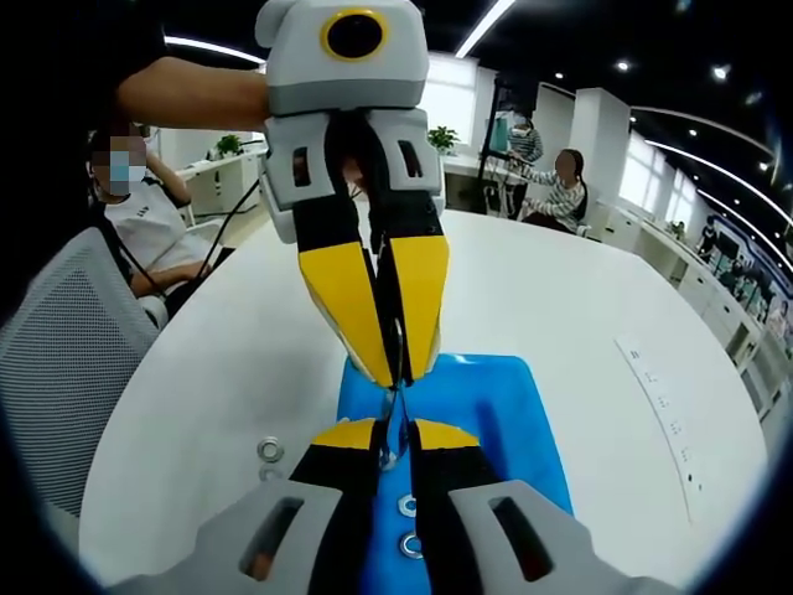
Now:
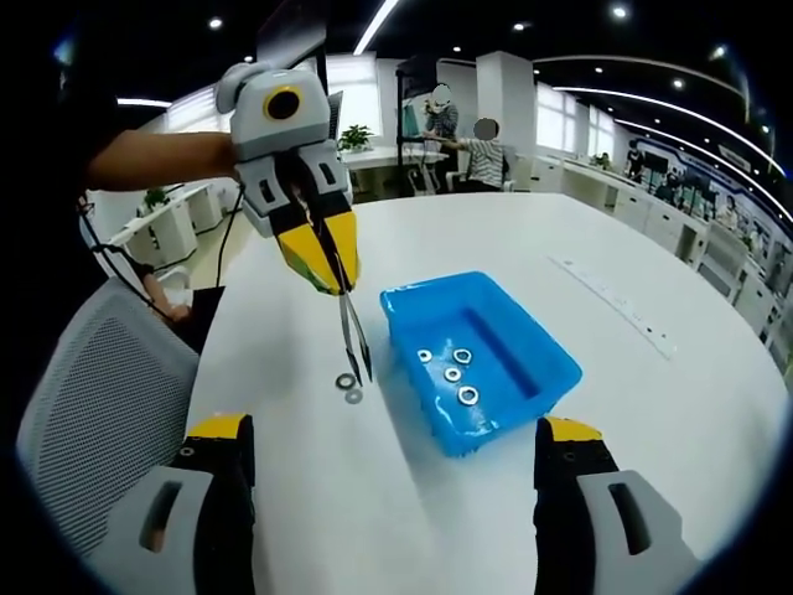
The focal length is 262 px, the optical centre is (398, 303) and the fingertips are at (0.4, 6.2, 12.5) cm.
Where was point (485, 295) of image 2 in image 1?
[516, 395]
